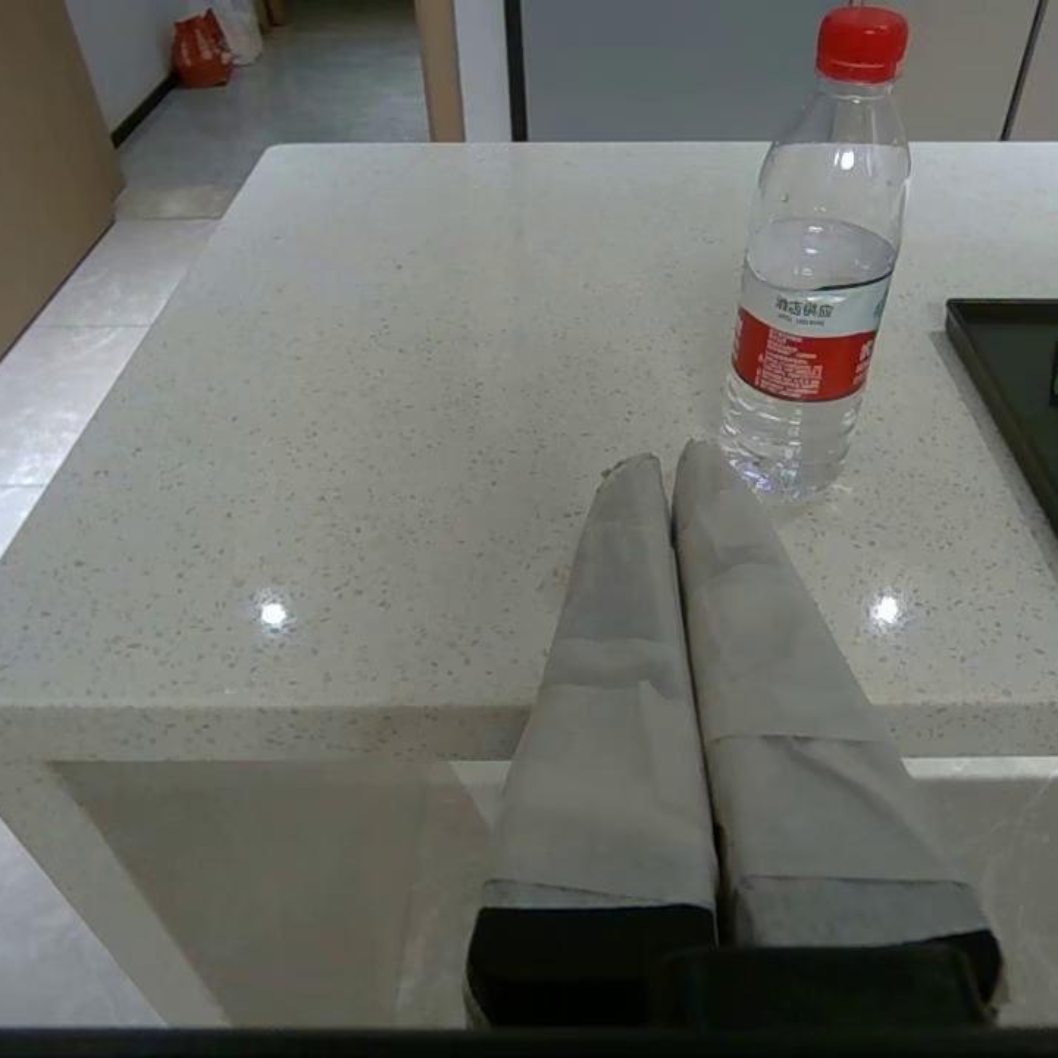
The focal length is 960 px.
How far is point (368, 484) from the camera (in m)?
0.479
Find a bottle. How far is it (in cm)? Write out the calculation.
Position in the image: (836, 166)
Opposite edges: (750, 239), (895, 261)
Size in the image = √((895 - 750)² + (261 - 239)²) = 147 px
True size ≈ 6.0 cm
Depth = focal length · true size / size in the image = 960 · 6.0 / 147 = 39.2 cm
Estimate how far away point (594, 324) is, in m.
0.584
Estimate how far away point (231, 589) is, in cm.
42.8
